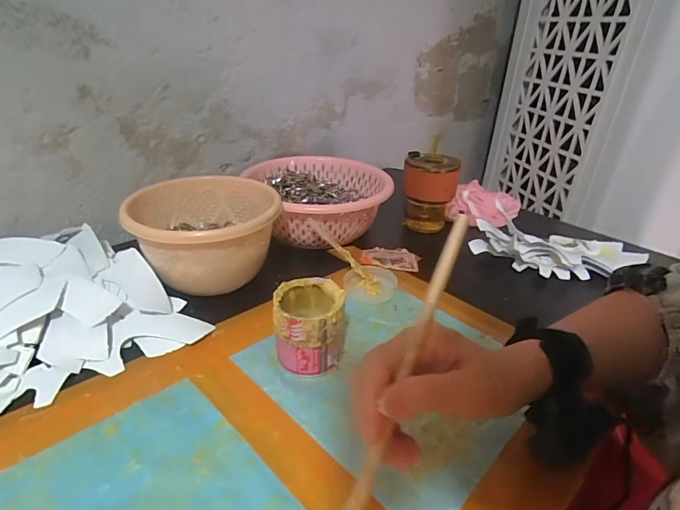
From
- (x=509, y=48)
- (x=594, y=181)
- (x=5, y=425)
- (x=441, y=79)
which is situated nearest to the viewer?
(x=5, y=425)

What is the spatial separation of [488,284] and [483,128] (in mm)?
709

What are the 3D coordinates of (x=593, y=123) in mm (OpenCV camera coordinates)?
(473, -245, 775)

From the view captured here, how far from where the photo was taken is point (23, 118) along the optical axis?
46.9cm

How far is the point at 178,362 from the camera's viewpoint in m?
0.400

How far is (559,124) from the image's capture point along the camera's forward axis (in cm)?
85.3

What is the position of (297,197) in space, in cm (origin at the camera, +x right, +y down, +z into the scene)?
(-6.7, -9.1, 65.6)

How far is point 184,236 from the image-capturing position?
1.359 feet

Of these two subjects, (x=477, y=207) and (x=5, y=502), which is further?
(x=477, y=207)

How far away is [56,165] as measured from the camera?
50.9 cm

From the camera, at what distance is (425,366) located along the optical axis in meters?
0.258

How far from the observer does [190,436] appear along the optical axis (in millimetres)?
332

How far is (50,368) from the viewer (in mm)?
376

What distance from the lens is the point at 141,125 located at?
0.553 m

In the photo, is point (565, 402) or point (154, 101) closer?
point (565, 402)

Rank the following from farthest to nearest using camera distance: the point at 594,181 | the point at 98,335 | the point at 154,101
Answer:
the point at 594,181 → the point at 154,101 → the point at 98,335

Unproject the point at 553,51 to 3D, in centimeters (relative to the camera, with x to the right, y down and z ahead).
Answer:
(44.4, -42.2, 86.2)

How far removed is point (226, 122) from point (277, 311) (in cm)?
38.3

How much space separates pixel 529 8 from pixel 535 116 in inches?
9.91

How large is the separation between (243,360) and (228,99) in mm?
403

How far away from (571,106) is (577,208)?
202 millimetres

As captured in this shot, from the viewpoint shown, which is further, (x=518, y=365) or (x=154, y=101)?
(x=154, y=101)

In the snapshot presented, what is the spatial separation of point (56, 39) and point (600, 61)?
2.785 feet
